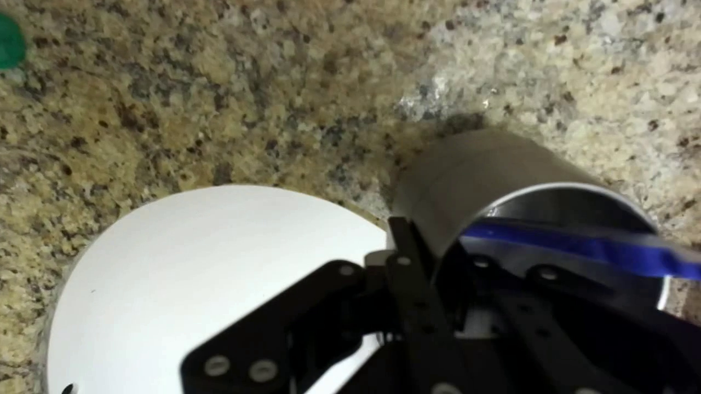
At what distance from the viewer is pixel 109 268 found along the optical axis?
0.259m

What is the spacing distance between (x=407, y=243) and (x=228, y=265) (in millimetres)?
155

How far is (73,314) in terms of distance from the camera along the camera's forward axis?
27.2 cm

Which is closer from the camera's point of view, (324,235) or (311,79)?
(311,79)

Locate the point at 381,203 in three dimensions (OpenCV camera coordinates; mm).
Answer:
(19, 3, 238)

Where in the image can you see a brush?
(574, 245)

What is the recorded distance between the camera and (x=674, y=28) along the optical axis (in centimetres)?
20.9

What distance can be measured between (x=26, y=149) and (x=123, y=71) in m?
0.078

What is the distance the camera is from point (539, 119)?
0.728 feet

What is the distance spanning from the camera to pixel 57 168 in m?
0.235

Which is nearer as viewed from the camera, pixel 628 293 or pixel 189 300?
pixel 628 293

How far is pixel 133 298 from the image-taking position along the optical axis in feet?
0.883

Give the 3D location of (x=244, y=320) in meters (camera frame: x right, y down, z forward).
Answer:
(-0.025, 0.029, 0.097)

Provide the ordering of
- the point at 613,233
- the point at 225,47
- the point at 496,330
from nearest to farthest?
the point at 496,330 < the point at 613,233 < the point at 225,47

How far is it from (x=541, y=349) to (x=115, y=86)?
0.235 meters

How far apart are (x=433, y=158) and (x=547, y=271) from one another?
8.6 centimetres

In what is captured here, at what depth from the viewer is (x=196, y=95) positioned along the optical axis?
8.63 inches

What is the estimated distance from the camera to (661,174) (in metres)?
0.233
